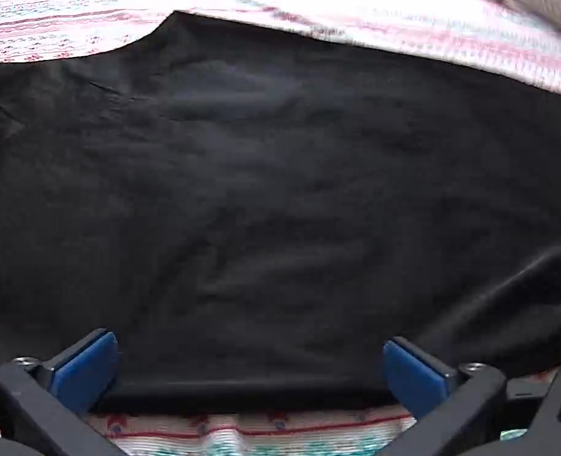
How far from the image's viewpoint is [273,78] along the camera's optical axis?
309 mm

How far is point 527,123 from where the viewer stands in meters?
0.324

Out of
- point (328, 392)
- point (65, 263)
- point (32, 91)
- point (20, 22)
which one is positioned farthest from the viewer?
point (20, 22)

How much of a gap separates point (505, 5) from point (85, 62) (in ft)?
2.480

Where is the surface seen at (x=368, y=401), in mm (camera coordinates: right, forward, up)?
(31, 148, -60)

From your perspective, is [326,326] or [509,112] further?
[509,112]

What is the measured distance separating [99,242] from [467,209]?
7.30 inches

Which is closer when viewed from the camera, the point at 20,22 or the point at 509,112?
the point at 509,112

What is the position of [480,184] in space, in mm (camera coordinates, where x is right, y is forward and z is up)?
(118, 251, 26)

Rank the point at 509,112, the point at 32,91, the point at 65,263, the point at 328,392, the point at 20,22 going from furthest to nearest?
the point at 20,22 → the point at 509,112 → the point at 32,91 → the point at 65,263 → the point at 328,392

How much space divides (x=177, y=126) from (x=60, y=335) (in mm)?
145

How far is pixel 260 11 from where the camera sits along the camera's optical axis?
452mm

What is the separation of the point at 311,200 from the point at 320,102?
10.0 cm

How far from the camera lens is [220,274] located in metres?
0.182

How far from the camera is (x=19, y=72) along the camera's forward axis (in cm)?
28.3

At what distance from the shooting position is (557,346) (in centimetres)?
16.9

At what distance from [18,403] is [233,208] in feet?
0.490

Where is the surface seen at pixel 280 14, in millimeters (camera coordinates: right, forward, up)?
(2, 449, 226)

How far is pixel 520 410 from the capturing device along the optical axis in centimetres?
8.2

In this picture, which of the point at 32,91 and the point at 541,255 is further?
the point at 32,91

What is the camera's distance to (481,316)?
180 mm

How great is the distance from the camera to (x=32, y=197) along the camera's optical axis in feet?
0.659

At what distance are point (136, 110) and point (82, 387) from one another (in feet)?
0.660
